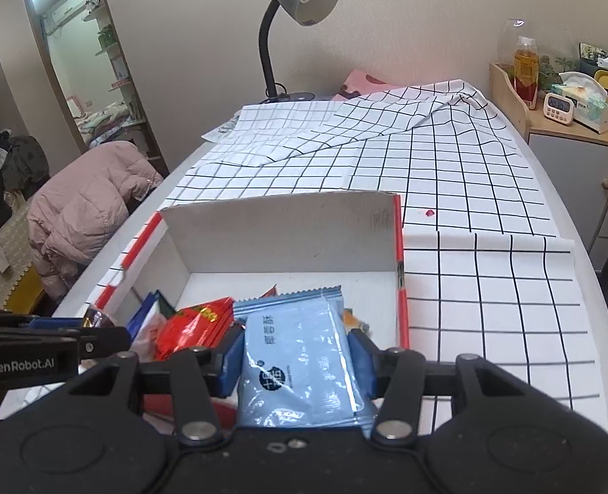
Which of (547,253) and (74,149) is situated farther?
(74,149)

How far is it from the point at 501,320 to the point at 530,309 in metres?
0.041

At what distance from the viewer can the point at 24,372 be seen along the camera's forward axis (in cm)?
9.1

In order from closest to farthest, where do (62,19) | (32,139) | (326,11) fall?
1. (326,11)
2. (32,139)
3. (62,19)

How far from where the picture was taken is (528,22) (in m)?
0.560

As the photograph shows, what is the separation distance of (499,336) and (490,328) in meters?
0.013

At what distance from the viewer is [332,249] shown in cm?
37.2

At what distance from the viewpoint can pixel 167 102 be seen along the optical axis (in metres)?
1.115

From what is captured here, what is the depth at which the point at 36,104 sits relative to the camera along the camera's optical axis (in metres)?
1.385

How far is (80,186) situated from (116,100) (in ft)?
10.371

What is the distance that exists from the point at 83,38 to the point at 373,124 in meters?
3.691

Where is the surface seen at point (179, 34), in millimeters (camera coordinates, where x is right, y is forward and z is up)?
(-426, 915, 738)

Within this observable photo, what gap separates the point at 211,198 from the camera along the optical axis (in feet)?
1.925

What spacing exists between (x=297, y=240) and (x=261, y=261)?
59mm

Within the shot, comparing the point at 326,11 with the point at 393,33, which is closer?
the point at 326,11

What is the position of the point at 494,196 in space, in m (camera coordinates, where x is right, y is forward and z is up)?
(0.293, 0.447, 0.080)

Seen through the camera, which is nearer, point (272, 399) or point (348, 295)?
point (272, 399)

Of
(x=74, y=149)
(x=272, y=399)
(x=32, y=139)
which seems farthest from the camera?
(x=74, y=149)

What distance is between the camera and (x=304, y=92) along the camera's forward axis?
0.892 metres

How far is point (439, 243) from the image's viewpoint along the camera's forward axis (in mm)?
383

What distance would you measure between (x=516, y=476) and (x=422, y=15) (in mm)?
1015

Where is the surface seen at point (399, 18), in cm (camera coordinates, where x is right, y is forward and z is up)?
(27.2, 74.7, 64.9)

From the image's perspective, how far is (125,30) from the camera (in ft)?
3.018
